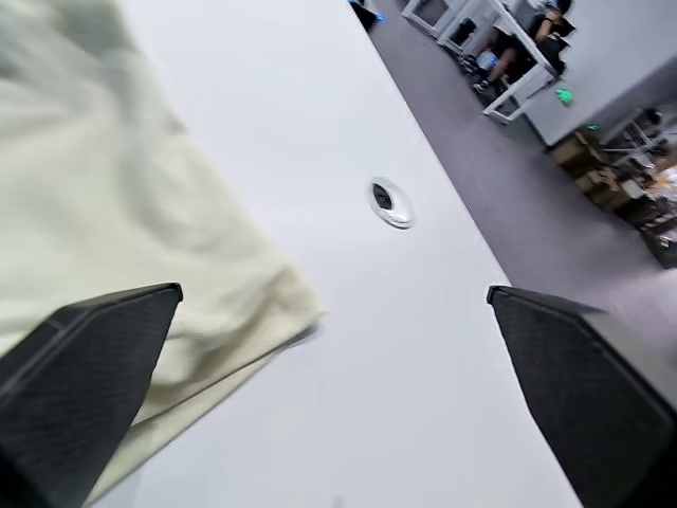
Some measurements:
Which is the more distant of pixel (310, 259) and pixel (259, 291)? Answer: pixel (310, 259)
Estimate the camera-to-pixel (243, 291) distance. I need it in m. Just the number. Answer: 0.163
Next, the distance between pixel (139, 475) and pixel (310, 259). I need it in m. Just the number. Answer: 0.134
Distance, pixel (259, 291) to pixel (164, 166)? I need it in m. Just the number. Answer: 0.084
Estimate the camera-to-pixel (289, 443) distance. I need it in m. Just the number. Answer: 0.146
